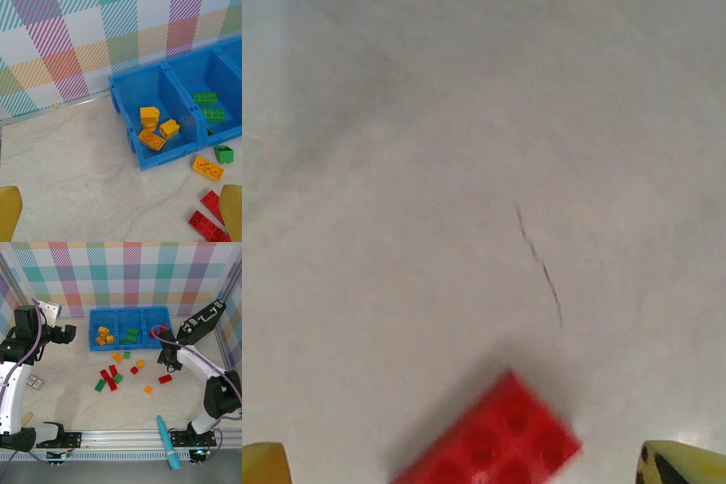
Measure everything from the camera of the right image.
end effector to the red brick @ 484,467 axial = 60 millimeters
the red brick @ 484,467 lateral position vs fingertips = right: 9 millimeters
